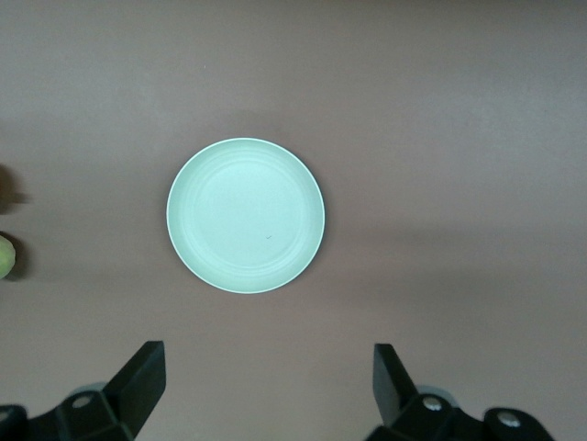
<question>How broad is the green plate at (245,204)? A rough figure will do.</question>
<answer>around 23 centimeters</answer>
